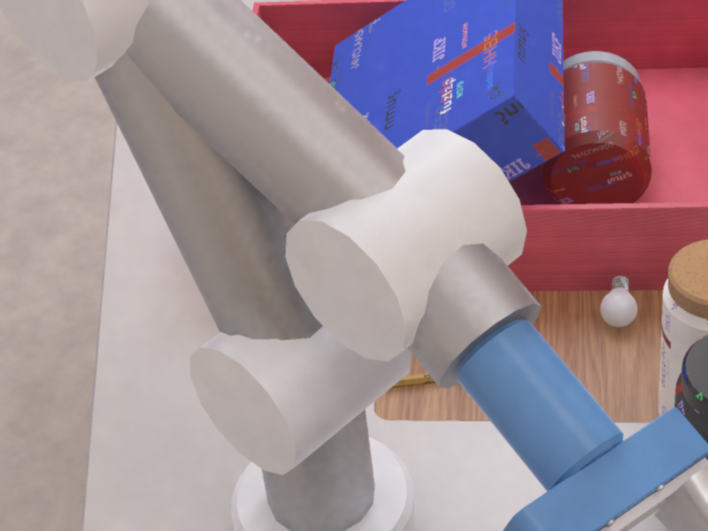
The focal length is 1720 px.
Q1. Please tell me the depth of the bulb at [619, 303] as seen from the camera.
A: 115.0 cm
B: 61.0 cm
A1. A

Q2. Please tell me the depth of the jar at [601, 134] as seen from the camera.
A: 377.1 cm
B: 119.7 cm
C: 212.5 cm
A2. B

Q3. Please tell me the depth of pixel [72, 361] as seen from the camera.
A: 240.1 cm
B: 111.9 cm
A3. A

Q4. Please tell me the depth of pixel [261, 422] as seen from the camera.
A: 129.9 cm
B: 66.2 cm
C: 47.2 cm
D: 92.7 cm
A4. D

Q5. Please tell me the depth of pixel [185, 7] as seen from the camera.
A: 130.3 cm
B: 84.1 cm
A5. B

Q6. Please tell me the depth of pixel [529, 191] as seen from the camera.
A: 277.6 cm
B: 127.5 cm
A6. B

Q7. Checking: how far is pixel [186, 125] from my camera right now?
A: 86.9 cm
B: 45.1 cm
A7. A

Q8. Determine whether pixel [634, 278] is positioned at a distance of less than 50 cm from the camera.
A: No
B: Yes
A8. A

